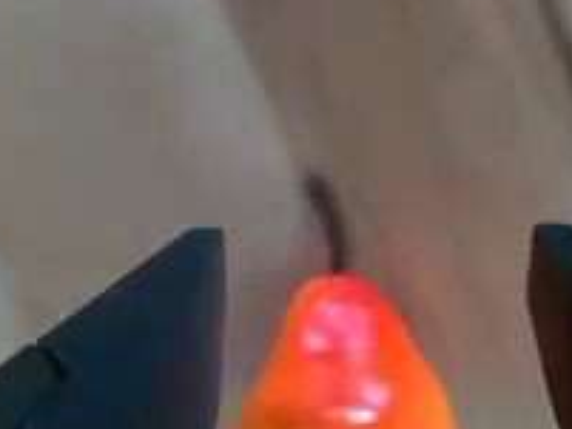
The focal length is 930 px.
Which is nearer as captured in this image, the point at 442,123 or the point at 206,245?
the point at 206,245

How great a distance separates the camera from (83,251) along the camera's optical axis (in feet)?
0.476

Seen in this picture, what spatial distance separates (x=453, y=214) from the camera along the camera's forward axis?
13.4cm

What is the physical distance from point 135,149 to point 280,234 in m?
0.025

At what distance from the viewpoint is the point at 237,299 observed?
0.146 m

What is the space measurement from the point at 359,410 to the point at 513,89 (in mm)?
48

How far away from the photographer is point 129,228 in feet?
0.466

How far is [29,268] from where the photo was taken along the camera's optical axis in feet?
0.486

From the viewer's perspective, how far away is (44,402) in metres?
0.067

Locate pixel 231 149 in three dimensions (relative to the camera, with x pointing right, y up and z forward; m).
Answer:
(-0.008, 0.010, 0.133)

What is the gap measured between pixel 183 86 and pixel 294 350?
0.131 feet

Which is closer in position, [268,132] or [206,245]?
[206,245]

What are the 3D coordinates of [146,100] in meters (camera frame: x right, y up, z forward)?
(-0.020, 0.016, 0.131)

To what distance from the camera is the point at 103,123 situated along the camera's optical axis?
5.25 inches

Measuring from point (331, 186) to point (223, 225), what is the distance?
18 millimetres

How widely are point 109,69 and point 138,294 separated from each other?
0.052 metres

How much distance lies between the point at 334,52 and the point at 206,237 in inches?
1.40

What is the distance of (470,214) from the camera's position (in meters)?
0.134

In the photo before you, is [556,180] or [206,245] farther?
[556,180]

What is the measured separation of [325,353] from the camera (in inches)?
5.08

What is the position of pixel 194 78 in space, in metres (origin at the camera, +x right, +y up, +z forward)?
(-0.013, 0.019, 0.128)
